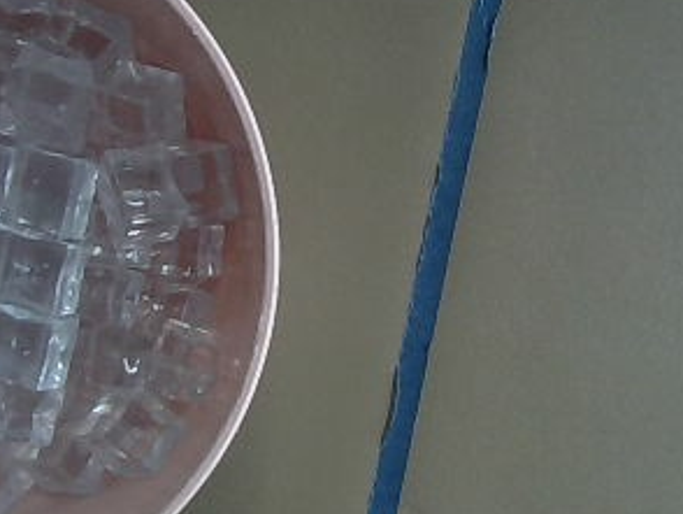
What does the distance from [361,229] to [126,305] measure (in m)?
0.089

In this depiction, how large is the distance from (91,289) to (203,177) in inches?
1.91

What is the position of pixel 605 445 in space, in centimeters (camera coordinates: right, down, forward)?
(9.2, 6.6, 37.4)

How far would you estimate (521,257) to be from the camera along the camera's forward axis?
0.373 meters

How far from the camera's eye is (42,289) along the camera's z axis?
0.325 metres

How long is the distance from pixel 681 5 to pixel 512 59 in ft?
0.202

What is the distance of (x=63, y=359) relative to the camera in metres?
0.329

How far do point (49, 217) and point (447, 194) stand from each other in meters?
0.134

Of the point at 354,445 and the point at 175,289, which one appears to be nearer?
the point at 175,289

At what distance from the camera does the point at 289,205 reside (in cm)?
37.6

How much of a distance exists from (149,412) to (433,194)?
4.85 inches

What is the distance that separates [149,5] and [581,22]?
15.4 cm

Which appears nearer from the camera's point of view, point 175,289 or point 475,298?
point 175,289

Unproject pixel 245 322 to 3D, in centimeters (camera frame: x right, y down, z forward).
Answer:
(-2.7, 1.8, 29.9)

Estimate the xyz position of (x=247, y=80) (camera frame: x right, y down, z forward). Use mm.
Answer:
(-33, -62, 376)

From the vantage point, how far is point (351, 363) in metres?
0.376

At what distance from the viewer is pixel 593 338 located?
373 mm

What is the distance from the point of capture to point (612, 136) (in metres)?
0.371

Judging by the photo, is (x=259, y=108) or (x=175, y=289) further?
(x=259, y=108)

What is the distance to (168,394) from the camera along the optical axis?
325 mm

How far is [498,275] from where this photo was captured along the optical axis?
14.71 inches
